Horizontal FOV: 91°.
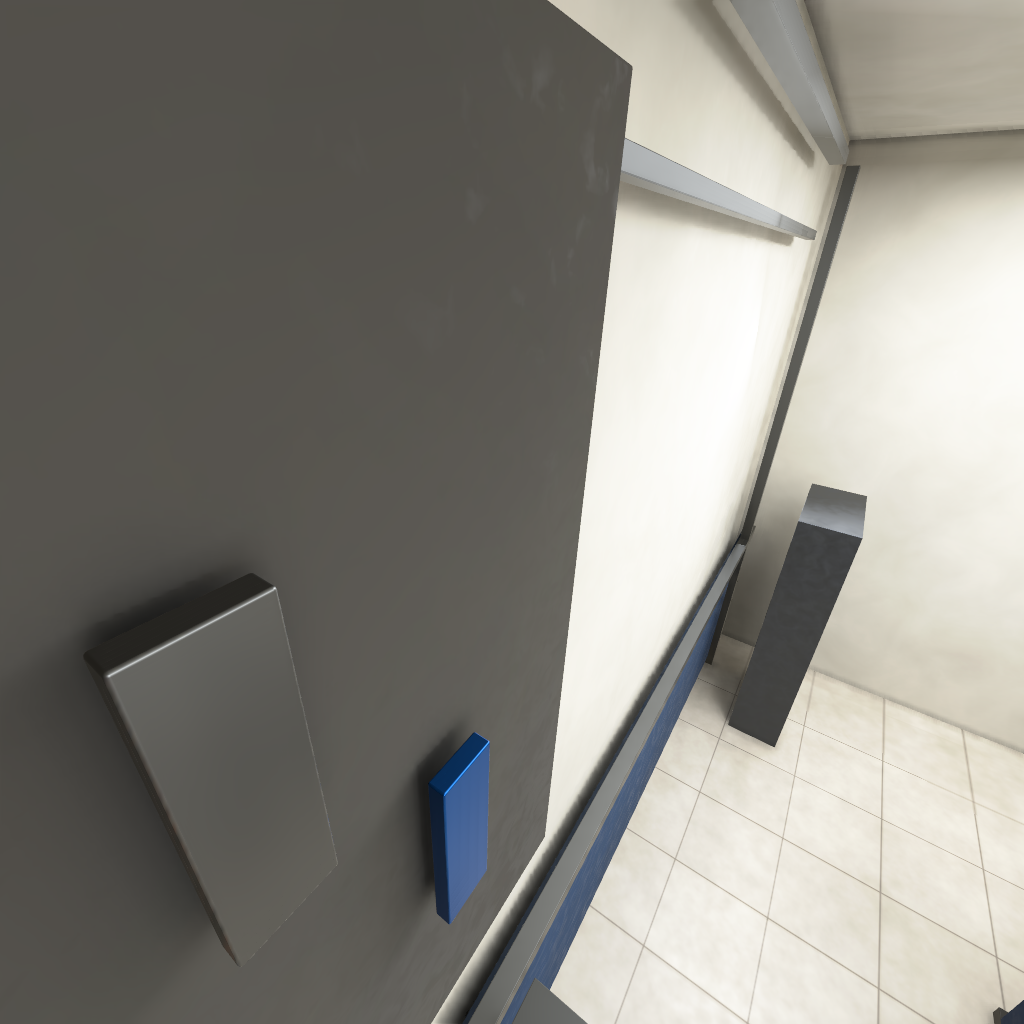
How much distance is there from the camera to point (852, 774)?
2730 mm

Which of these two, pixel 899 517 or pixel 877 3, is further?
pixel 899 517

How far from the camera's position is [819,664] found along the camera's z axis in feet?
11.085

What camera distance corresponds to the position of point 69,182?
0.145 meters

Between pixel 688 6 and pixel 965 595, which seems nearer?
pixel 688 6

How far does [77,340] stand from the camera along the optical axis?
157mm

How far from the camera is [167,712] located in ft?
0.579

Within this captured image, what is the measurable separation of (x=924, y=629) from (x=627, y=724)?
2223 millimetres

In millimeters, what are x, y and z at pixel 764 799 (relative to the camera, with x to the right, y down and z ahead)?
(1311, 1493, 2584)

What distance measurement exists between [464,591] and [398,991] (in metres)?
0.457

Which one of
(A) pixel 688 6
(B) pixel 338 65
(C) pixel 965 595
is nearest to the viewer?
(B) pixel 338 65

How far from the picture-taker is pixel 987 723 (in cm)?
293.6

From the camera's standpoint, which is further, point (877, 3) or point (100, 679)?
point (877, 3)

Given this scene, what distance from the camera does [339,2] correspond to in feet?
0.629

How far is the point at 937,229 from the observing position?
7.579ft

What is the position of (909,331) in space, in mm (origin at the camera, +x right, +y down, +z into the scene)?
(1994, -905, 2496)

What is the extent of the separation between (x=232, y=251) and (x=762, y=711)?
10.770 feet

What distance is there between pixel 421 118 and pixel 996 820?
12.547ft

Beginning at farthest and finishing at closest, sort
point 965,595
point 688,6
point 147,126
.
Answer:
point 965,595 → point 688,6 → point 147,126

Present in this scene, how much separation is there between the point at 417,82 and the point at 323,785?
1.285ft

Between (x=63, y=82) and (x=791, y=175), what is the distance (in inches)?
76.83

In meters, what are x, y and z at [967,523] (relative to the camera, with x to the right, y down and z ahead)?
(2.421, 0.061, 2.645)

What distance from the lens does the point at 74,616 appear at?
178mm
